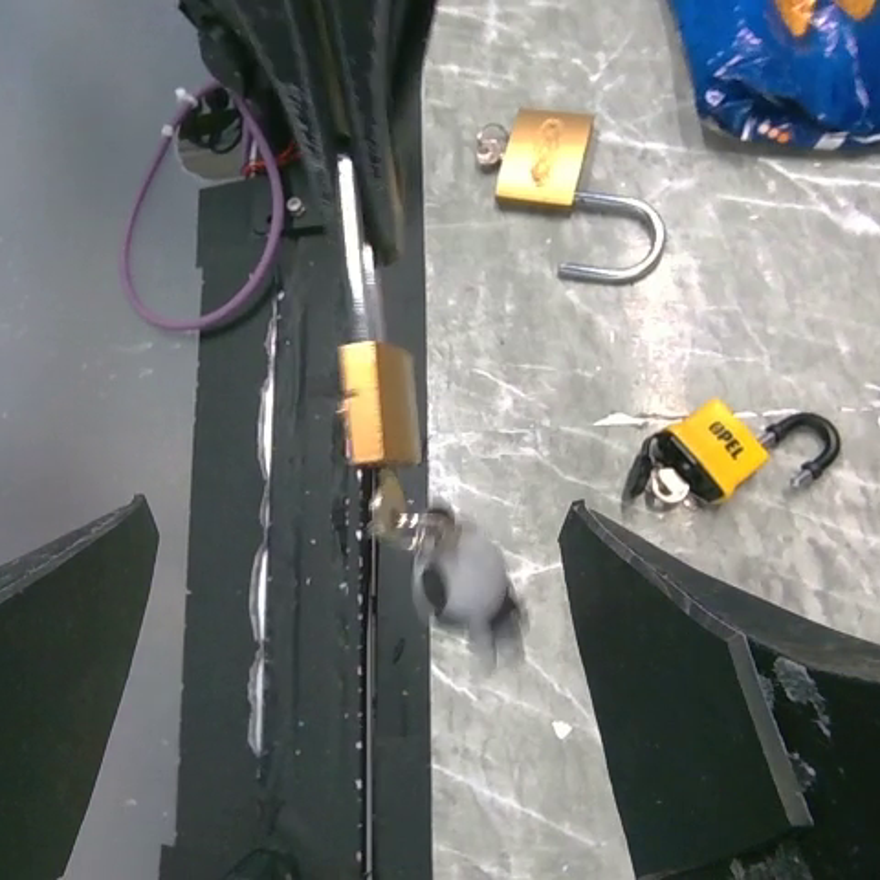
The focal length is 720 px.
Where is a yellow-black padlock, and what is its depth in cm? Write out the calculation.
Pixel: (703, 457)
Opposite edges: (732, 413), (732, 494)
Apparent size = 494 - 413 = 81 px
Actual size ≈ 4.4 cm
Depth = focal length * actual size / apparent size = 720 * 4.4 / 81 = 39.1 cm
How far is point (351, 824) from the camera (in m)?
0.404
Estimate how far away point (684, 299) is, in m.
0.436
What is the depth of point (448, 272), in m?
0.478
